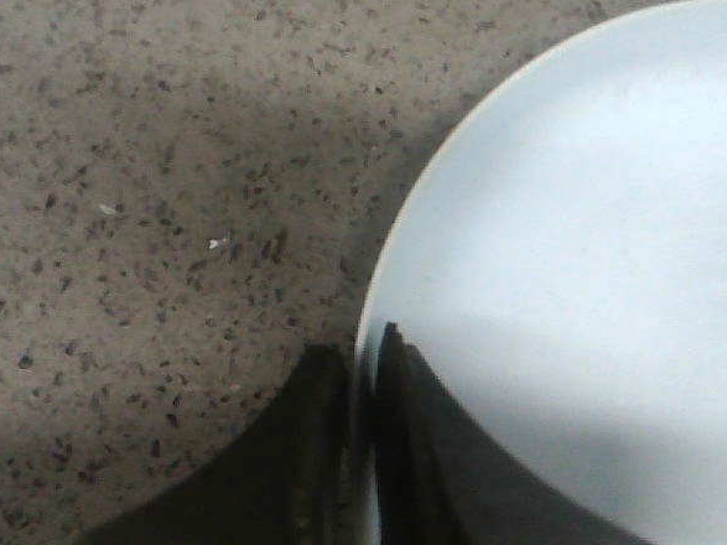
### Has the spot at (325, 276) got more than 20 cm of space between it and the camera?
No

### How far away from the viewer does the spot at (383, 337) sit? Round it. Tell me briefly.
The scene depth at the spot at (383, 337) is 13 cm.

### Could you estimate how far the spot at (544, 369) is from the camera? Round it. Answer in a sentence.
The photo places the spot at (544, 369) at a depth of 14 cm.

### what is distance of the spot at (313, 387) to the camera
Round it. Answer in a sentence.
From the lens, the spot at (313, 387) is about 10 cm away.

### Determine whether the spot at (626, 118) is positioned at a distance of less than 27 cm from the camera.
Yes

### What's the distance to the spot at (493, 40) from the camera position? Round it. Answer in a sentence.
The distance from the camera to the spot at (493, 40) is 16 cm.

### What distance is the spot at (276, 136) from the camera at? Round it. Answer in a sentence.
The estimated depth of the spot at (276, 136) from the camera is 15 cm.

